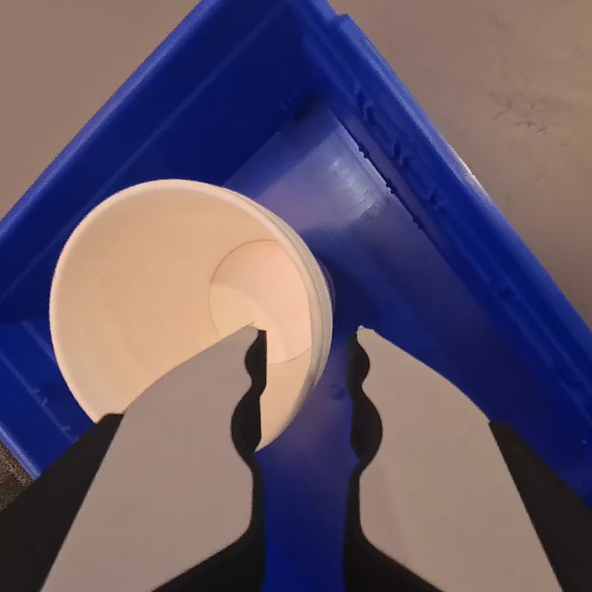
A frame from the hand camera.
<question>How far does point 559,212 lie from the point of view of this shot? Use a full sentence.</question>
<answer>In this image, the depth of point 559,212 is roughly 25.7cm.</answer>
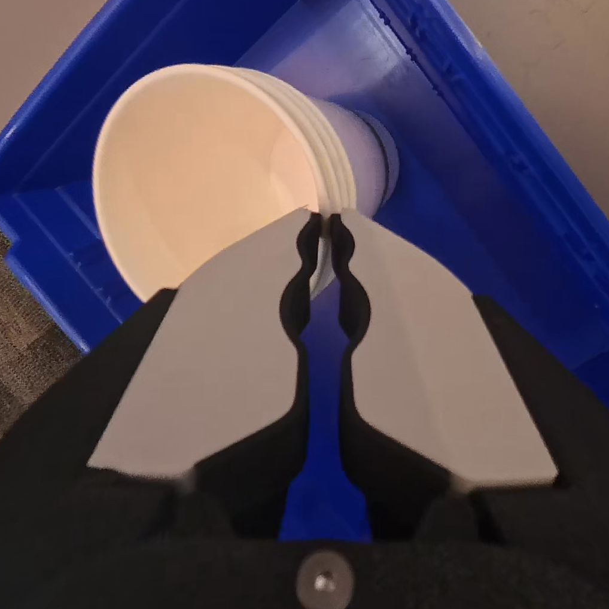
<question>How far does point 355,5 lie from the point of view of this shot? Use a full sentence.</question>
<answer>In this image, the depth of point 355,5 is roughly 23.8cm.</answer>
